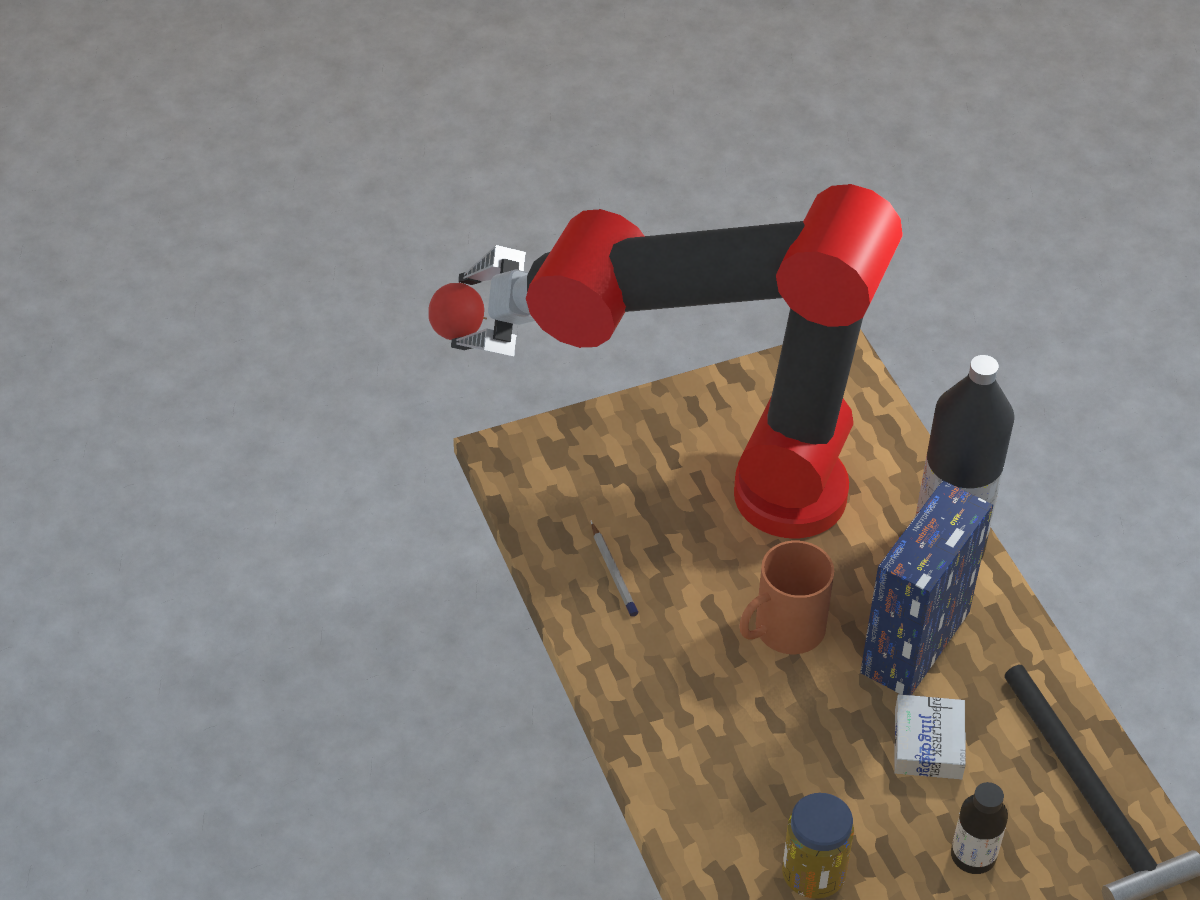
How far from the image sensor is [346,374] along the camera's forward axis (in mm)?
4033

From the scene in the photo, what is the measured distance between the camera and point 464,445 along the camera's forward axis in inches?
107.58

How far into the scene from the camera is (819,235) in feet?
7.595

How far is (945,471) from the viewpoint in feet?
8.151

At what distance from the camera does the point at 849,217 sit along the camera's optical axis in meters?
2.330

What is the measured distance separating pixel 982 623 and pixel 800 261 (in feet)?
1.714

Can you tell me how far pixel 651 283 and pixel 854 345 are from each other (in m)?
0.246

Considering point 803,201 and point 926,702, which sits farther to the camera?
point 803,201

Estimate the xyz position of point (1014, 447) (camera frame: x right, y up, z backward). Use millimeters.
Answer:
(738, 4, -3930)

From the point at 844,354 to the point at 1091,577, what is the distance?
1.451m

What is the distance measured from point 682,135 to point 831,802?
95.48 inches

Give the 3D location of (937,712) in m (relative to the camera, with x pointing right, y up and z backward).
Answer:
(0.373, -0.290, -2.441)

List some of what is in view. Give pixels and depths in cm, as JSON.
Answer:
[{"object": "box", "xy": [930, 737], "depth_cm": 241.9}, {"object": "mug", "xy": [784, 611], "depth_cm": 247.1}]

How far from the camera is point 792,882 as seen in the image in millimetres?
2310

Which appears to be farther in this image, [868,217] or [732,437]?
[732,437]

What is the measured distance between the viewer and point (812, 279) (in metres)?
2.326

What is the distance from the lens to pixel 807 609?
246.5 cm

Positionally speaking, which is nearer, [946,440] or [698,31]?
[946,440]
